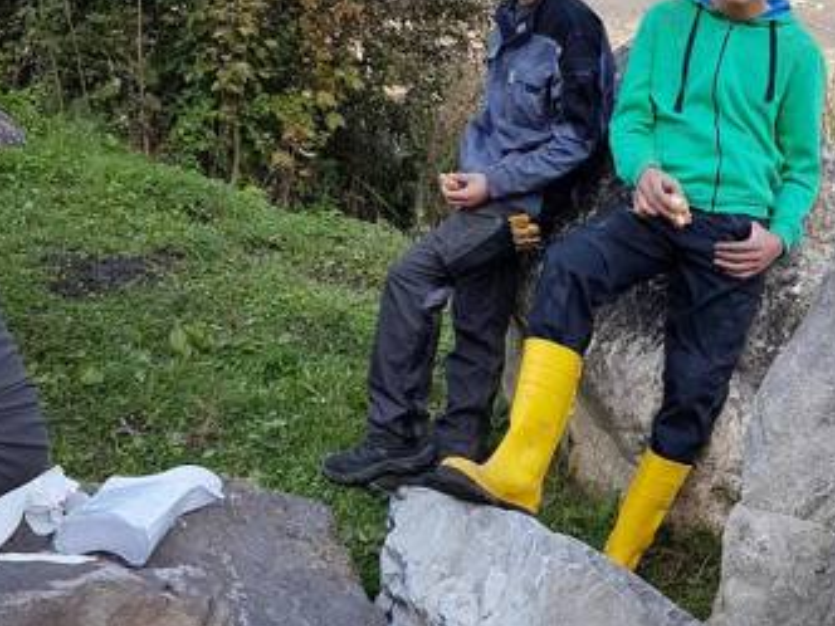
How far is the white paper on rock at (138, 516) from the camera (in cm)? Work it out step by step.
Edge pixels: (59, 523), (223, 498)
Physical span: about 37.6 cm
Apparent span = sqrt((223 - 59)^2 + (523 - 498)^2) = 166 px
Focal length: about 1420 px
Distance = focal length * physical span / apparent span = 1420 * 37.6 / 166 = 321.6 cm
